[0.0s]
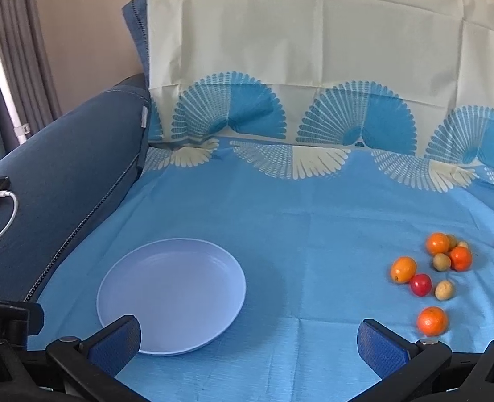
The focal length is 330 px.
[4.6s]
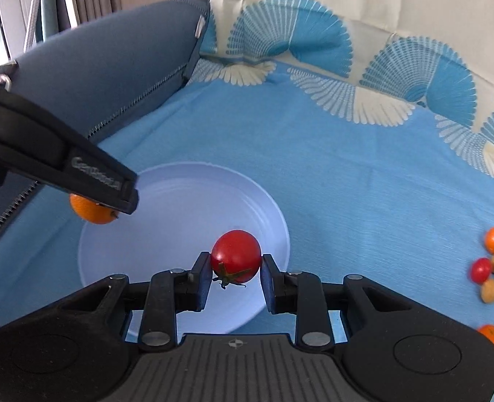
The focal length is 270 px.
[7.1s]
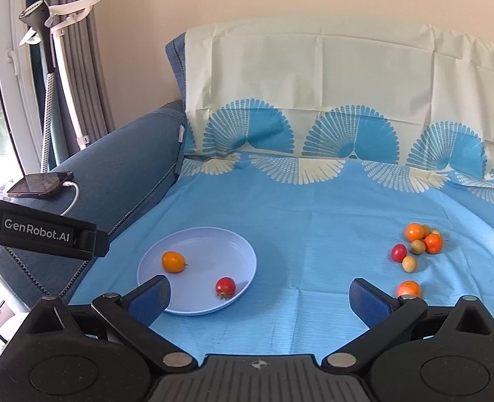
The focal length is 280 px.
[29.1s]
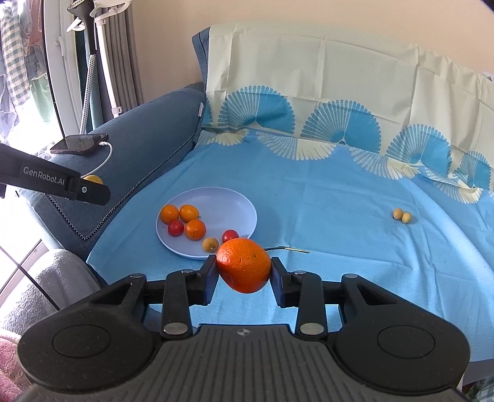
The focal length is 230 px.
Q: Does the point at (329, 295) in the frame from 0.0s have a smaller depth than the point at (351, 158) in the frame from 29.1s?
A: Yes.
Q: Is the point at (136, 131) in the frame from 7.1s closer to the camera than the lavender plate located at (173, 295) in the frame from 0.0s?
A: No.
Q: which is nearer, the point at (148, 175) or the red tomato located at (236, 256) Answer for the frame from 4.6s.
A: red tomato located at (236, 256)
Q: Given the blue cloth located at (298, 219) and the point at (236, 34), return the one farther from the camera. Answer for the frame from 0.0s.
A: point at (236, 34)
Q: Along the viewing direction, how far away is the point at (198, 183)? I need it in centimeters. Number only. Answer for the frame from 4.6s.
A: 29.9
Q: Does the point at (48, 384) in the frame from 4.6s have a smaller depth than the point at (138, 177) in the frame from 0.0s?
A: Yes.
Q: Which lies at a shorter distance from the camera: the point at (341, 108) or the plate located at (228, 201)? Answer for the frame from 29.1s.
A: plate located at (228, 201)
